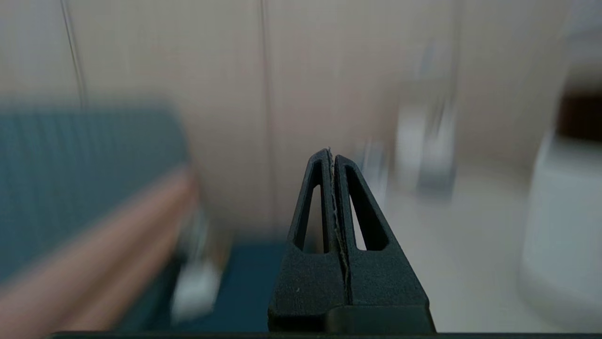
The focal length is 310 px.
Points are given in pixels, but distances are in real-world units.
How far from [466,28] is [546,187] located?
1089mm

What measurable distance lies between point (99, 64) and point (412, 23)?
133.4 cm

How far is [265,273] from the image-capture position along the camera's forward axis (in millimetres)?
1206

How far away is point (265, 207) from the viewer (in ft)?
5.041

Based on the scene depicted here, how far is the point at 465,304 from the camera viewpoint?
511 millimetres

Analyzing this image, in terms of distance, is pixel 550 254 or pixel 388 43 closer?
pixel 550 254

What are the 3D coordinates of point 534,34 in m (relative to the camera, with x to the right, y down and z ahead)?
(1.000, -0.594, 1.301)

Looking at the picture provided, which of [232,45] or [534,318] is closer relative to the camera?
[534,318]

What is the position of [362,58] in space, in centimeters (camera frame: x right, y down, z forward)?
(26.6, -50.1, 133.3)

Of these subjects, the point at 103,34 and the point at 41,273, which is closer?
the point at 41,273

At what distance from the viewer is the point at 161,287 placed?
1.090m

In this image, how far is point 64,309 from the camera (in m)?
0.599

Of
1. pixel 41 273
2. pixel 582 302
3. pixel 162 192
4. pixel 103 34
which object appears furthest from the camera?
pixel 103 34

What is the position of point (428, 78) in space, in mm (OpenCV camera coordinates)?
(538, -401, 1294)

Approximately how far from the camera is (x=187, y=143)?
4.474 ft

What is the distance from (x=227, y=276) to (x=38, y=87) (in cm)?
112.4

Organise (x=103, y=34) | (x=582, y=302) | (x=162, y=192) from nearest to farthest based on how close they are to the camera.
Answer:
(x=582, y=302) → (x=162, y=192) → (x=103, y=34)

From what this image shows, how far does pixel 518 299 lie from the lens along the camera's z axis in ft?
1.697

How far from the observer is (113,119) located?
923 millimetres

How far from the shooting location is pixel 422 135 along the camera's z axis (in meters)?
1.112

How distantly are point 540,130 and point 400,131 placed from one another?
2.498ft

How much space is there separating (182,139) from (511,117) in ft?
4.806

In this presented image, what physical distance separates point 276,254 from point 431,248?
0.799 metres
